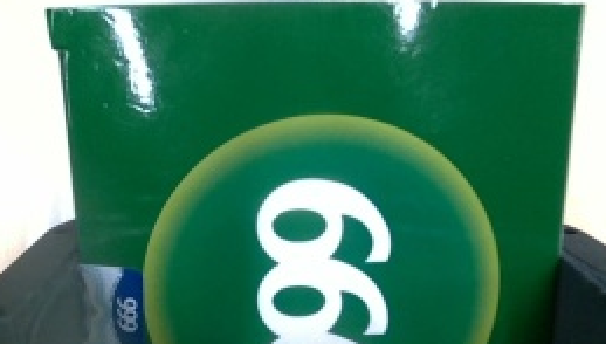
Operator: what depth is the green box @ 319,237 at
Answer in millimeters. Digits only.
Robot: 74
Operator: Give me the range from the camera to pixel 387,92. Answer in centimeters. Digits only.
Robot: 7.2
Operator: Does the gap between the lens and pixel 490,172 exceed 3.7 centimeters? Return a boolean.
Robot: true
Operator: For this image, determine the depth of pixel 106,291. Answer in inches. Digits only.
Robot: 2.9
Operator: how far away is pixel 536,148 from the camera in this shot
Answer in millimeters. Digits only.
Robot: 75
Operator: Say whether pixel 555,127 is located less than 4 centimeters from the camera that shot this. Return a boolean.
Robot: false
